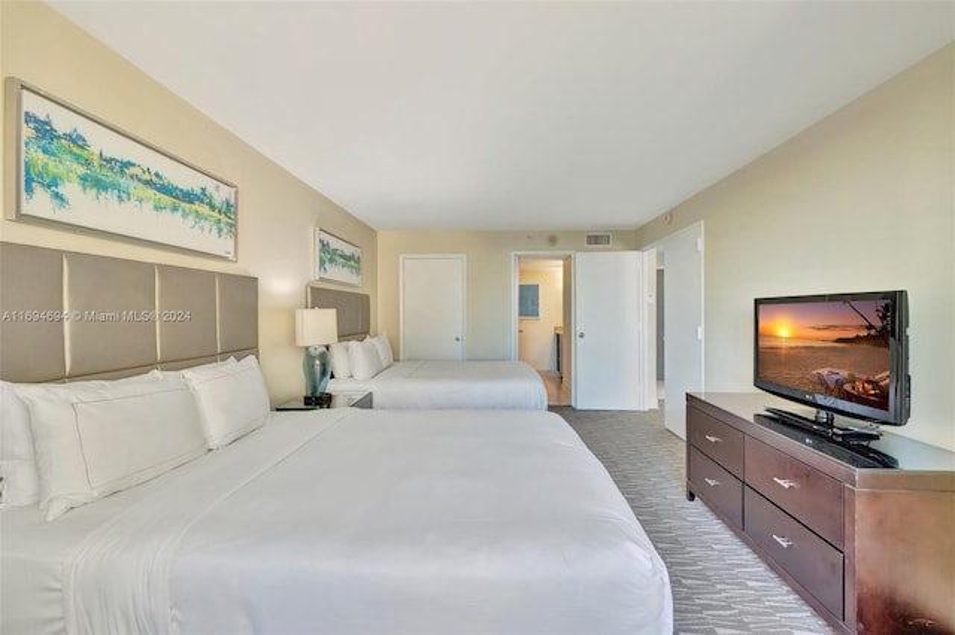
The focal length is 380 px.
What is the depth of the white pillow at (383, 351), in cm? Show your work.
Endpoints: (378, 334), (390, 365)
Real span ~ 37.6 cm
Apparent span = sqrt((390 - 378)**2 + (365 - 334)**2) = 33 px
Depth = focal length * real span / apparent span = 380 * 37.6 / 33 = 433.0 cm
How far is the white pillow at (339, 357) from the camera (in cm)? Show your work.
Endpoints: (338, 342), (342, 379)
Real span ~ 33.2 cm
Apparent span = sqrt((342 - 338)**2 + (379 - 342)**2) = 37 px
Depth = focal length * real span / apparent span = 380 * 33.2 / 37 = 341.0 cm
